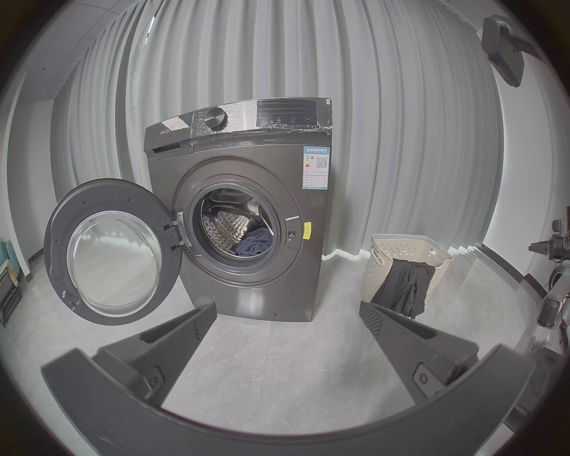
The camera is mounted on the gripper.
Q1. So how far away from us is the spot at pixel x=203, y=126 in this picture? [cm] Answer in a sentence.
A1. The distance from the camera to the spot at pixel x=203, y=126 is 34.0 cm.

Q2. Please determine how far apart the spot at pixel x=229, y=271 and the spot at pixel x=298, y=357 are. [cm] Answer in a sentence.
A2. The segment joining the spot at pixel x=229, y=271 and the spot at pixel x=298, y=357 has a length of 43.8 cm.

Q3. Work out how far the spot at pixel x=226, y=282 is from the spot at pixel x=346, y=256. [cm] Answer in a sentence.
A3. A string stretched from the spot at pixel x=226, y=282 to the spot at pixel x=346, y=256 would measure 90.6 cm.

